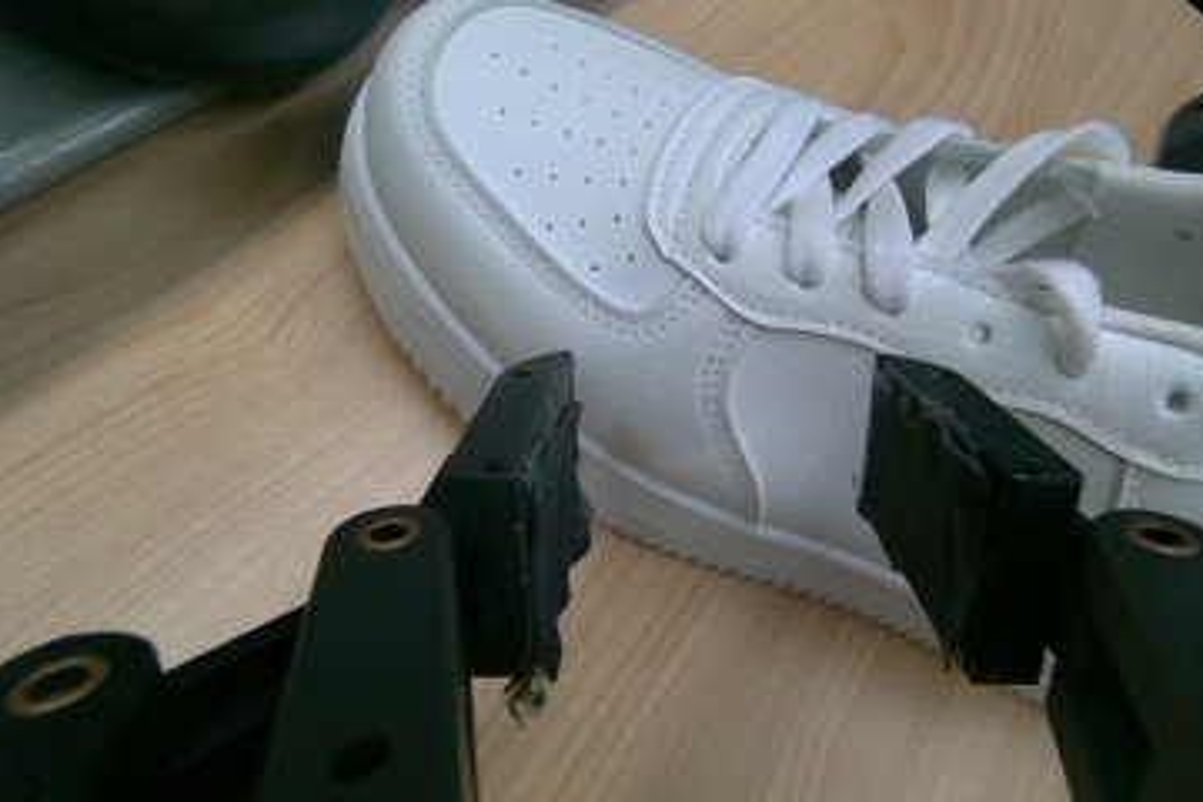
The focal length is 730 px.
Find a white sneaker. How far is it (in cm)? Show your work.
Location: (613, 208)
Edge pixels: (808, 592), (910, 125)
Apparent span = √((910 − 808)² + (592 − 125)²) = 478 px
Real span ≈ 10.5 cm
Depth = focal length × real span ÷ apparent span = 730 × 10.5 ÷ 478 = 16.0 cm
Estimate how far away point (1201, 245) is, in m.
0.14
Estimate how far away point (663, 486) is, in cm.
15.7
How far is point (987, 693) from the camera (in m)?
0.19
